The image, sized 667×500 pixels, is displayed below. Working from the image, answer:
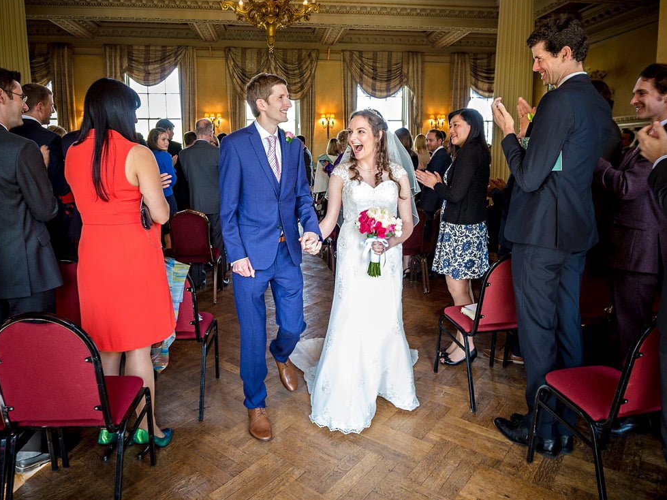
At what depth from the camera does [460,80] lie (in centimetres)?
1400

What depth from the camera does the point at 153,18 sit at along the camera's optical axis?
1018cm

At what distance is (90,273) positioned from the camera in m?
2.14

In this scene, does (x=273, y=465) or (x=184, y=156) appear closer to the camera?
(x=273, y=465)

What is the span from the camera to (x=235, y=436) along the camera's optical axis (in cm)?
259

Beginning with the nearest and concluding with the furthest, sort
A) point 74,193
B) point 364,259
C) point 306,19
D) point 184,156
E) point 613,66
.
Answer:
point 74,193 → point 364,259 → point 184,156 → point 306,19 → point 613,66

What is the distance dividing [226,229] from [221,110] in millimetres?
11771

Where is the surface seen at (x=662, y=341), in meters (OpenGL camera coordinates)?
(1.14, -0.32, -1.68)

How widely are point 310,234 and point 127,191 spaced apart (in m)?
0.92

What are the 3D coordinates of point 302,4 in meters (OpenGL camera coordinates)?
(-0.67, 5.22, -9.88)

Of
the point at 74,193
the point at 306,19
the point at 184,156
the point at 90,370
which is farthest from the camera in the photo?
the point at 306,19

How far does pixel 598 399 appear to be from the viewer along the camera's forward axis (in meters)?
1.98

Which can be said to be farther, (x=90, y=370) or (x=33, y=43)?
(x=33, y=43)

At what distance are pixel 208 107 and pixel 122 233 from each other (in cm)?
1206

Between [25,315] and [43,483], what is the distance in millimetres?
1102

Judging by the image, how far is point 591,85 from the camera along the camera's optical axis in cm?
221

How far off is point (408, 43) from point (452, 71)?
1.58m

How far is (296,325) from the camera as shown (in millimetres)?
2865

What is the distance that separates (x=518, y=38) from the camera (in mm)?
7332

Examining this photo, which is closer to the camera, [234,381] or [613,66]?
[234,381]

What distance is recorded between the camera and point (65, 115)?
40.4 ft

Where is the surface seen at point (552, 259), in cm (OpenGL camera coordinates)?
(104, -4, -227)

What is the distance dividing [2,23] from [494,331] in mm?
7528
